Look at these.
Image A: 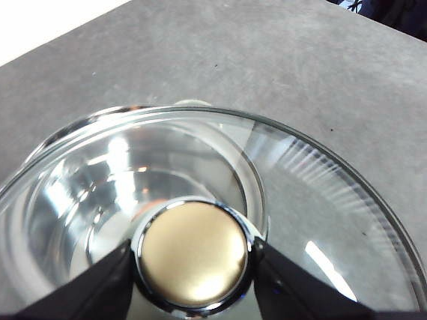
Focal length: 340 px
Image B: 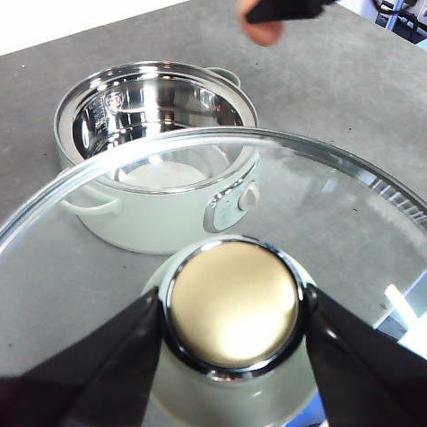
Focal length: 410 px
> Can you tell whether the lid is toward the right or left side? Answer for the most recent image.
left
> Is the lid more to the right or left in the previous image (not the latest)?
right
